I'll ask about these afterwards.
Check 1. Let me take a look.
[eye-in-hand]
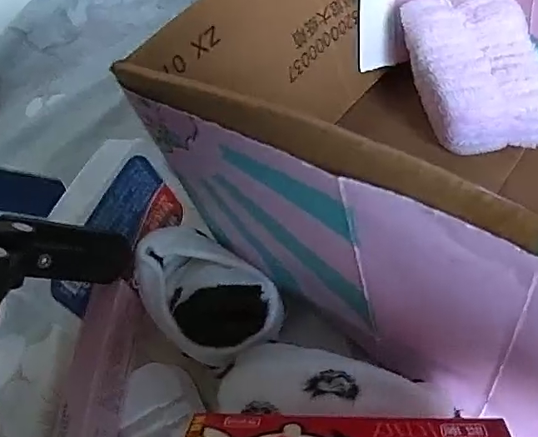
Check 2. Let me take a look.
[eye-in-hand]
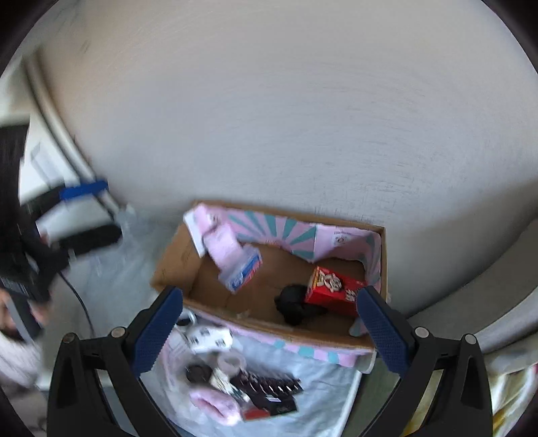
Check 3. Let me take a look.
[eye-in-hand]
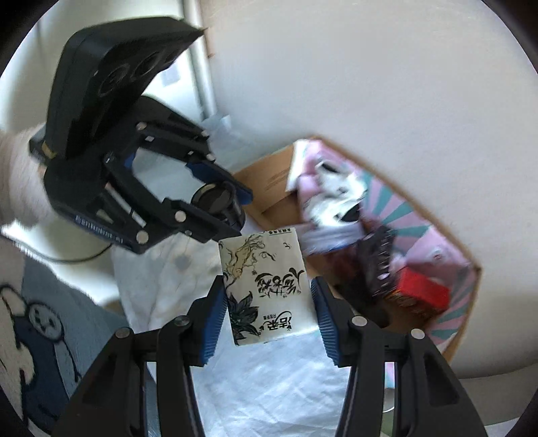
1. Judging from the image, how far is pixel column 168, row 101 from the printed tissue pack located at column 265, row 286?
Approx. 54.8 centimeters.
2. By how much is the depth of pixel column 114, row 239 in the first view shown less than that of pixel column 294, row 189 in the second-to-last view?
12.5 centimeters.
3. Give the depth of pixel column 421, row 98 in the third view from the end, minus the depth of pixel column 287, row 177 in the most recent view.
-12.4 centimeters.
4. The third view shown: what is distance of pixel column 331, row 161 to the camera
Approx. 29.3 centimeters.
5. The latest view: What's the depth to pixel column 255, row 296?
Approx. 10.3 centimeters.
